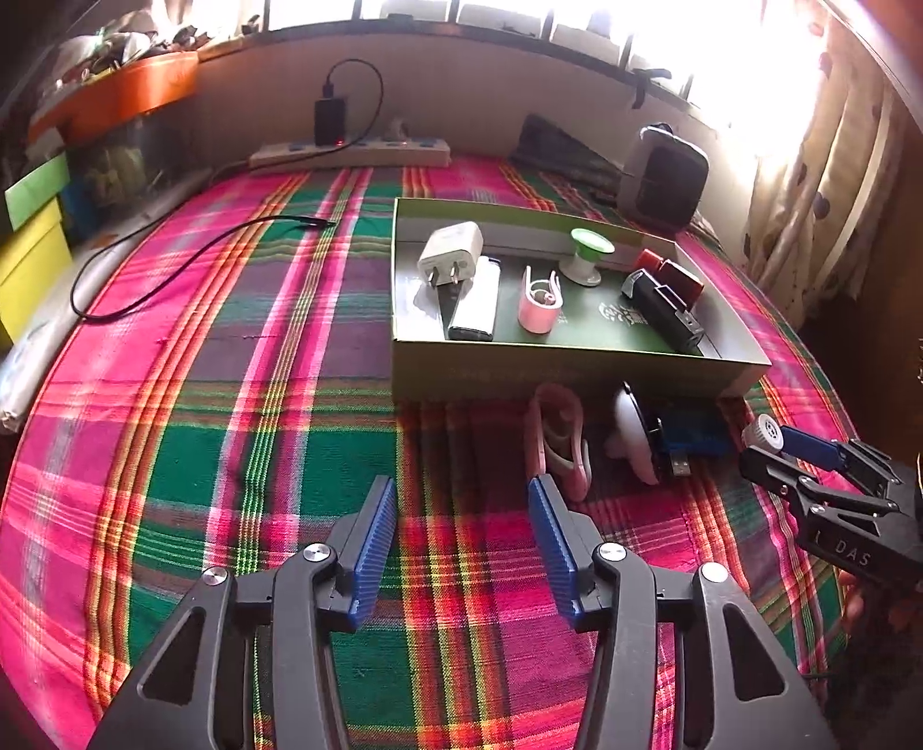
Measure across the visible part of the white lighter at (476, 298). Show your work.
Real span ≈ 2.1 cm
Edge pixels: (458, 295), (496, 302)
Span in pixels = √((496 - 458)² + (302 - 295)²) = 39 px
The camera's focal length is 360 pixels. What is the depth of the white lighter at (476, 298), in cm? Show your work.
Depth = focal length × real span / span in pixels = 360 × 2.1 / 39 = 19.4 cm
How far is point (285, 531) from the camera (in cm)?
11.1
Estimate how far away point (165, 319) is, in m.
0.164
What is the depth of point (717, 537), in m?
0.131
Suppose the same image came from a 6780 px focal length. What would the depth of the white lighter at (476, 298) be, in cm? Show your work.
Depth = focal length × real span / span in pixels = 6780 × 2.1 / 39 = 365.1 cm
